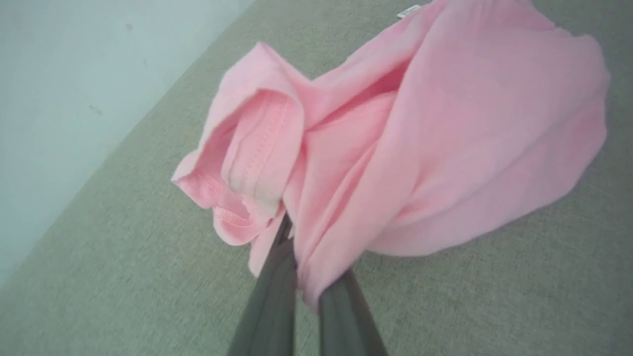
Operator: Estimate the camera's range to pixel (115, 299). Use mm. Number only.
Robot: 168
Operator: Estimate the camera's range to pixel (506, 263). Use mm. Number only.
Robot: 132
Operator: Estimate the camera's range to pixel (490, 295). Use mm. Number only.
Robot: 127
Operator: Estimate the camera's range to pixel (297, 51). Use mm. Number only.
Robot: 251
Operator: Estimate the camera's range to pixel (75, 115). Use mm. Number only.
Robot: 331
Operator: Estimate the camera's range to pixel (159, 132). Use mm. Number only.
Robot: 259
